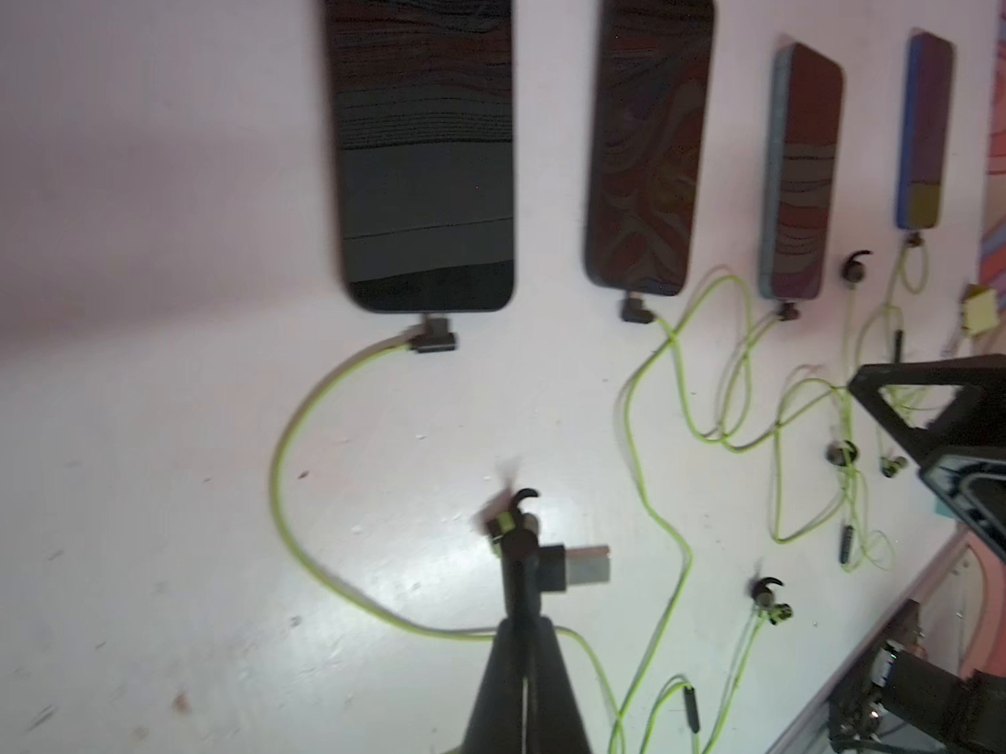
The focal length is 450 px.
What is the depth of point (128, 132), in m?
0.130
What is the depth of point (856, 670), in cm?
46.3
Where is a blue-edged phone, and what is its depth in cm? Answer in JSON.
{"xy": [930, 58], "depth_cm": 38.5}
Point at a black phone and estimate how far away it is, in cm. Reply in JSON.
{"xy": [419, 55], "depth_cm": 16.4}
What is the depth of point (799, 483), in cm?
36.3
